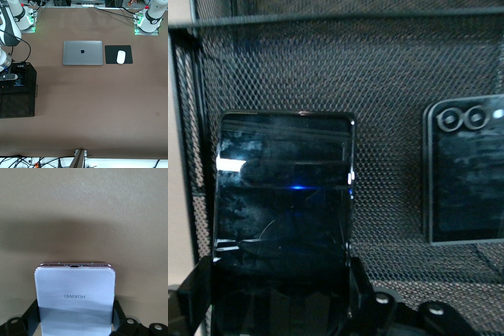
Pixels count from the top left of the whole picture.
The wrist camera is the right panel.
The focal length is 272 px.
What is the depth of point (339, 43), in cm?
17.7
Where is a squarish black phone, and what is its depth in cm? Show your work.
Pixel: (479, 178)
Edges: (473, 97), (473, 242)
Span in pixels = 242 − 97 = 145 px
True span ≈ 8.2 cm
Distance = focal length × true span / span in pixels = 272 × 8.2 / 145 = 15.4 cm
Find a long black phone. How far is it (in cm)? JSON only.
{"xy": [283, 204], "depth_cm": 13.7}
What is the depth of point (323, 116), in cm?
13.8
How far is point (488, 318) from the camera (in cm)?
20.5
